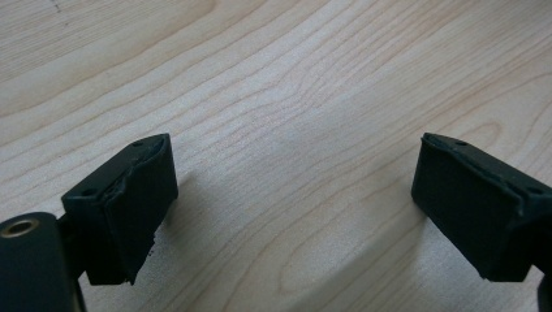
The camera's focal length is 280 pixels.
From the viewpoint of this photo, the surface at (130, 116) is 11.0 centimeters away.
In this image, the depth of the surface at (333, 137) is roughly 10.8 centimeters.
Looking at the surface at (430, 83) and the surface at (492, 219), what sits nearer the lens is the surface at (492, 219).
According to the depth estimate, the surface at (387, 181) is 10.1 centimeters from the camera.
